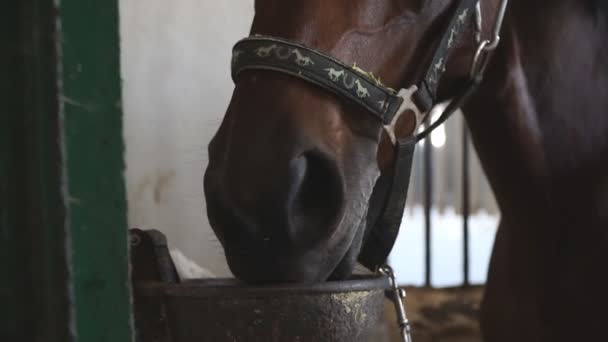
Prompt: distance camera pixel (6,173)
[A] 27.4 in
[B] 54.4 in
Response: [A]

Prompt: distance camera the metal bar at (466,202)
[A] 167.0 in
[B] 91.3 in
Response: [B]

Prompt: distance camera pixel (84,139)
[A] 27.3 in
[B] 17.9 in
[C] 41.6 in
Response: [A]

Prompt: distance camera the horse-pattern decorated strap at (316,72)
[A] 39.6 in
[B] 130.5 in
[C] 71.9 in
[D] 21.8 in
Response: [A]

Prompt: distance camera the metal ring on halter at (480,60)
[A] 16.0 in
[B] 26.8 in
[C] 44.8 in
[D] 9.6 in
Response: [C]

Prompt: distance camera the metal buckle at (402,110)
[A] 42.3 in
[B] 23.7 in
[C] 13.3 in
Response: [A]

